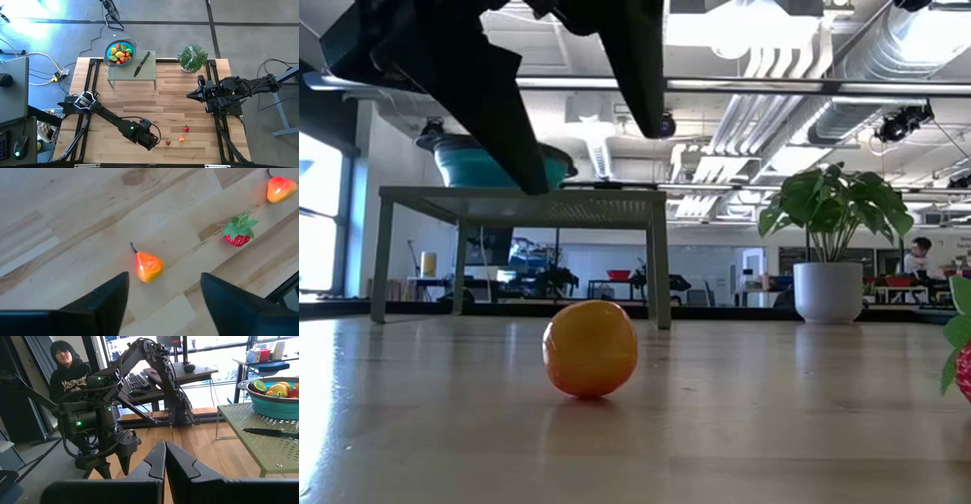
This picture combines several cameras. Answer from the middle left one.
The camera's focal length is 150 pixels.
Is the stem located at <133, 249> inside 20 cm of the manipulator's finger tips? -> yep
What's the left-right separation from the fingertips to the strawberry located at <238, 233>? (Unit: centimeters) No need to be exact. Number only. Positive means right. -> 10
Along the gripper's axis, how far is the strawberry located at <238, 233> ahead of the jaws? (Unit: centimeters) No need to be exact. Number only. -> 9
